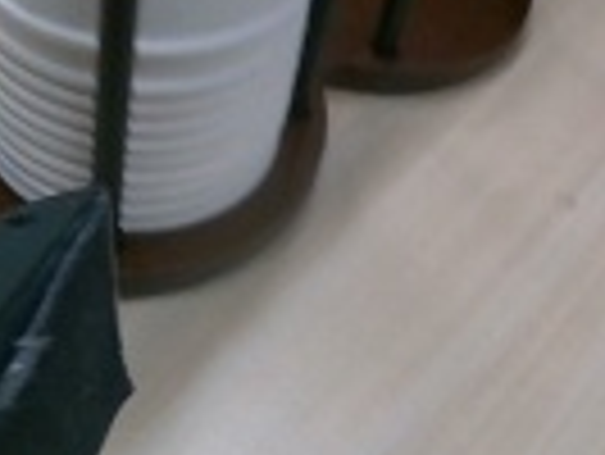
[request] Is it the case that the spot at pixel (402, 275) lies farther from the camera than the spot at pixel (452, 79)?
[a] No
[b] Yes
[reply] [a] No
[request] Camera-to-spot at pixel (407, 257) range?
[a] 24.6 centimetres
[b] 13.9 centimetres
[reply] [a] 24.6 centimetres
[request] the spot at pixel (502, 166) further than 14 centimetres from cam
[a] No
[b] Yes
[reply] [b] Yes
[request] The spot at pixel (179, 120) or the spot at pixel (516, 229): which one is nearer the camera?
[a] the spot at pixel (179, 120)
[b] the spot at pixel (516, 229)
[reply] [a] the spot at pixel (179, 120)
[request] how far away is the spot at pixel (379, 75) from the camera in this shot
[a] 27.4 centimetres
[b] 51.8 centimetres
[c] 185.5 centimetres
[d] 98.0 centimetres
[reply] [a] 27.4 centimetres
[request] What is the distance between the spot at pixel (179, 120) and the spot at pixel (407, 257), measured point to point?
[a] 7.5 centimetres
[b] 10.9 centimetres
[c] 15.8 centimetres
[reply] [a] 7.5 centimetres
